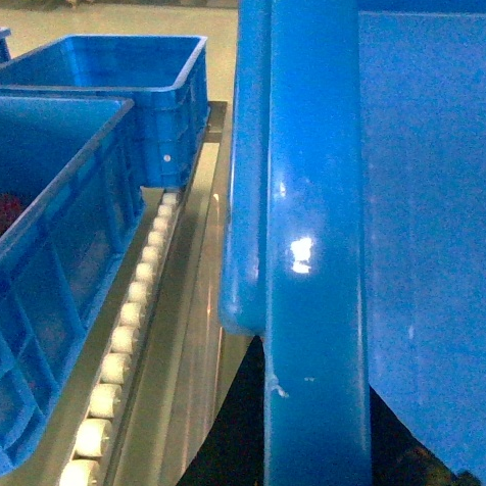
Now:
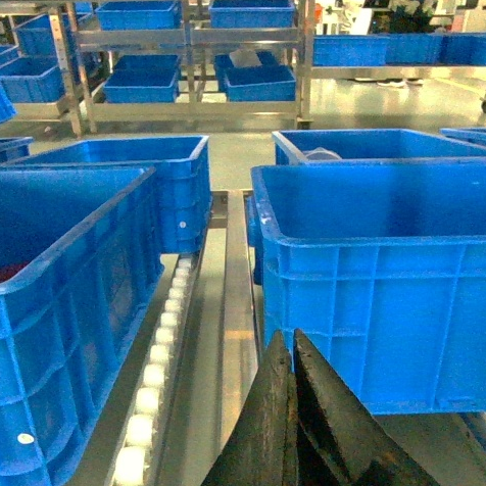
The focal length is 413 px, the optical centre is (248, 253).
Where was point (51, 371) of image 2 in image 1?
[0, 374]
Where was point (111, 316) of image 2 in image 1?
[75, 286]
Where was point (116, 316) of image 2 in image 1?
[83, 280]
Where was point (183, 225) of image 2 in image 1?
[167, 158]
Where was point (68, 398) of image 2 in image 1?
[24, 388]
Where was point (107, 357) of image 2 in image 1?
[73, 326]
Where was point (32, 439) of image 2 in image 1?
out of view
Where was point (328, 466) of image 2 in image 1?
on the gripper
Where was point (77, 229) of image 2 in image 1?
[21, 221]
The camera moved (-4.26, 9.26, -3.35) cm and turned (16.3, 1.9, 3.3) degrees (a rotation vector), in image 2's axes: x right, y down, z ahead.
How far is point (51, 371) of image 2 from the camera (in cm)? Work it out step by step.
Match in image 1: (0, 374)
Lens distortion: small
Without the rotation = (0, 374) rotated by (-16.3, -1.9, -3.3) degrees = (-45, 540)
Shift in y = 540 - 371 = 169 px
Pixels from centre = 540 - 253 = 287 px
Depth = (focal length * move down - pixels from centre * move ahead) / shift = (413 * 9.26 - 287 * (-3.35)) / 169 = (3824.38 - (-961.45)) / 169 = 4785.83 / 169 = 28.3 cm
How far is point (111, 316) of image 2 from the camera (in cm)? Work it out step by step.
Match in image 1: (75, 286)
Lens distortion: small
Without the rotation = (75, 286) rotated by (-16.3, -1.9, -3.3) degrees = (52, 424)
Shift in y = 424 - 316 = 108 px
Pixels from centre = 424 - 253 = 171 px
Depth = (focal length * move down - pixels from centre * move ahead) / shift = (413 * 9.26 - 171 * (-3.35)) / 108 = (3824.38 - (-572.85)) / 108 = 4397.23 / 108 = 40.7 cm
